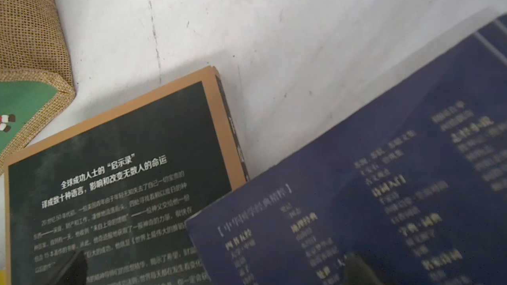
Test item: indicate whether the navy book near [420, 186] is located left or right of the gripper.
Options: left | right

right

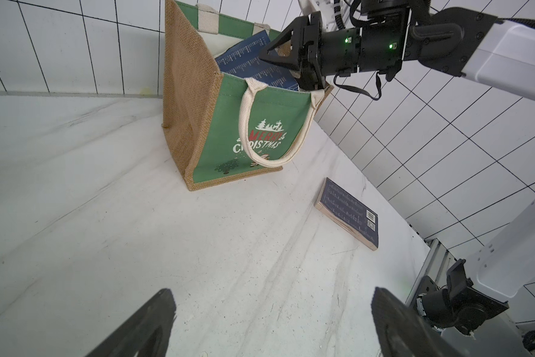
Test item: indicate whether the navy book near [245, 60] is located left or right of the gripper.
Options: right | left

left

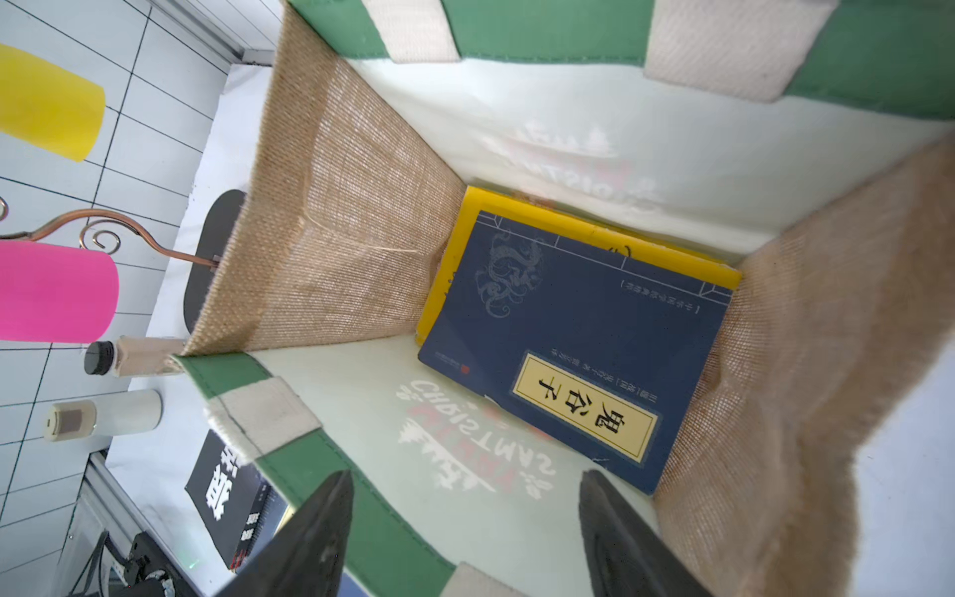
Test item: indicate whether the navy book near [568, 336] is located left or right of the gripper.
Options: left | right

right

